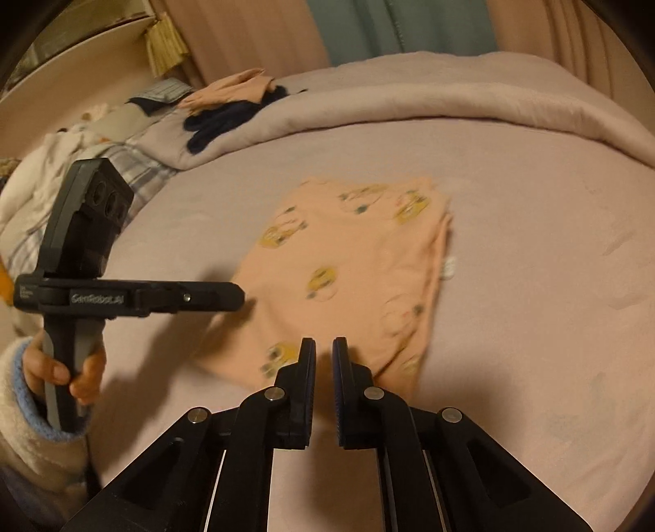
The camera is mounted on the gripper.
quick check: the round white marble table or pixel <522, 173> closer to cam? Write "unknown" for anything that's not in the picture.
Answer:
unknown
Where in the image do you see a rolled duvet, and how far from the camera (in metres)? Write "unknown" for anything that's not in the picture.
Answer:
<450, 107>, 0.33 m
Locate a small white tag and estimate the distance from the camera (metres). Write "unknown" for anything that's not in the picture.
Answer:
<448, 268>, 0.18 m
